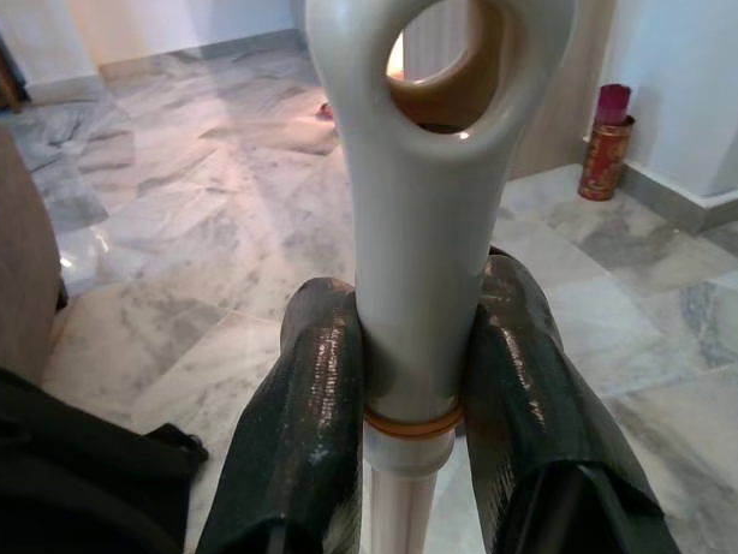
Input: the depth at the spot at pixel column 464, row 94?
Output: 6.5cm
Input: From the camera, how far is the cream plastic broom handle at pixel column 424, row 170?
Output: 5.9cm
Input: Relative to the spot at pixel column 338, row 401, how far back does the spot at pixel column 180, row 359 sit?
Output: 103.3cm
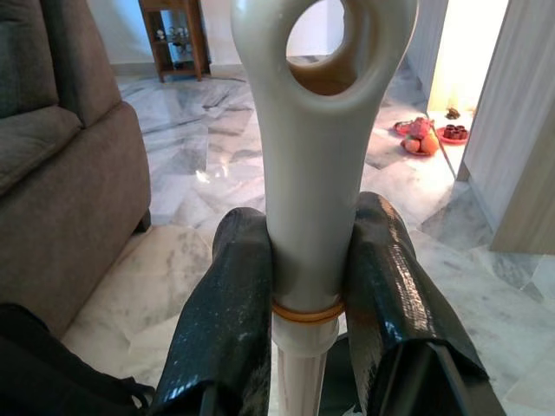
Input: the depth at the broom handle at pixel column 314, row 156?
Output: 6.7cm
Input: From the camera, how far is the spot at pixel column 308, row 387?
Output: 13.4cm
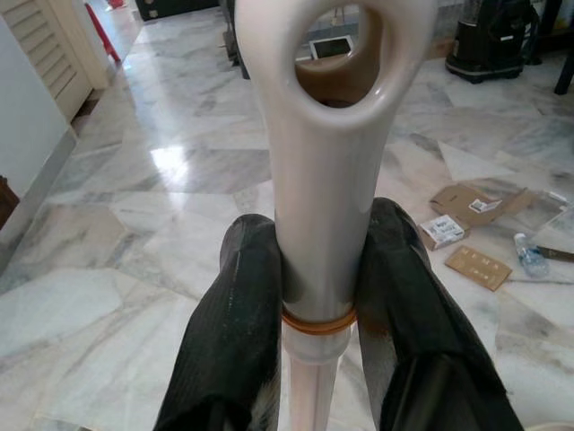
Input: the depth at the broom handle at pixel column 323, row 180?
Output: 6.6cm
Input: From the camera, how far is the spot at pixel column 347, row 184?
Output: 6.7cm
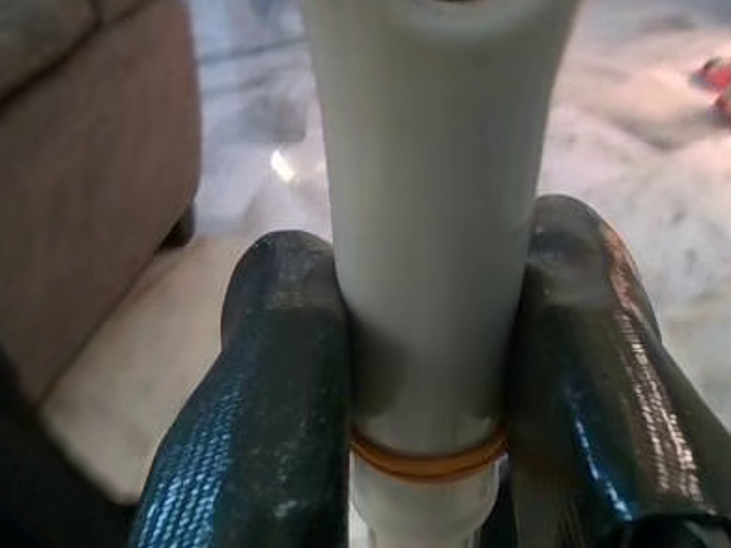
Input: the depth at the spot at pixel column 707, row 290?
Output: 117.6cm
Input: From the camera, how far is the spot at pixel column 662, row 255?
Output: 125.5cm
